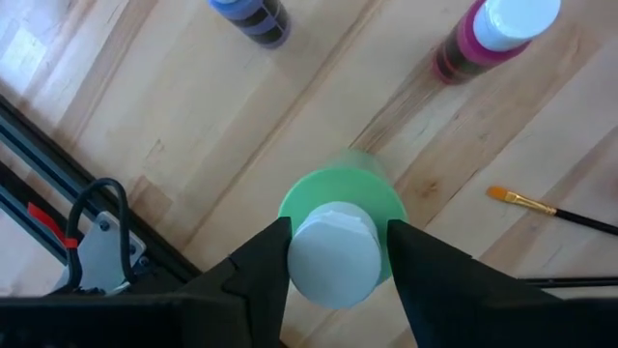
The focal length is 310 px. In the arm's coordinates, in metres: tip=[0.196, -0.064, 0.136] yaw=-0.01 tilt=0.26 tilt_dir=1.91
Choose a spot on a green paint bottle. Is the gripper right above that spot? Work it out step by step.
Green paint bottle: at (340, 224)
Going straight down, the gripper lands at: (340, 231)
Error right in the image ≈ 0.001 m
Error up in the image ≈ 0.008 m
Image right, in the arm's axes = (cos(yaw), sin(yaw)) = (cos(-0.01), sin(-0.01)) = (1.000, -0.010)
Image up, in the arm's axes = (-sin(yaw), cos(yaw)) = (0.010, 1.000)
Move = error right × image right + error up × image up = 0.001 × (1.000, -0.010) + 0.008 × (0.010, 1.000) = (0.001, 0.008) m
New position = tip + move = (0.196, -0.064) + (0.001, 0.008) = (0.197, -0.056) m
Distance to move = √(0.001² + 0.008²) = 0.008 m
Lined up (within 0.02 m)? 0.008 < 0.02, so yes
